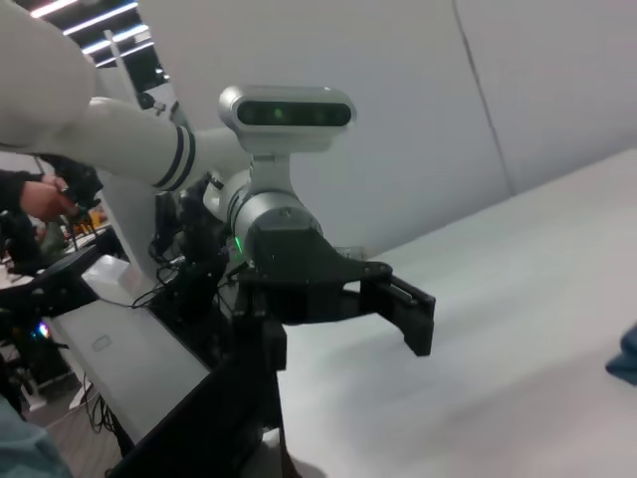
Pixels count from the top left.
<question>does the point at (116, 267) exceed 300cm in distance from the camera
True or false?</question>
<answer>False</answer>
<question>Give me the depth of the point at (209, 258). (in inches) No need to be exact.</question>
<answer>63in</answer>
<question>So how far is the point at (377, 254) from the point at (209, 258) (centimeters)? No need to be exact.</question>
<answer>84cm</answer>
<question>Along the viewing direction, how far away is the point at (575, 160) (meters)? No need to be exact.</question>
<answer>0.89m</answer>
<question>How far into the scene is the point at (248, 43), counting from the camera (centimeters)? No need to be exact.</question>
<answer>81cm</answer>
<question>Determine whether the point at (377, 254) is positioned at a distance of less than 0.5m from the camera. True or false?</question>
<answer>False</answer>
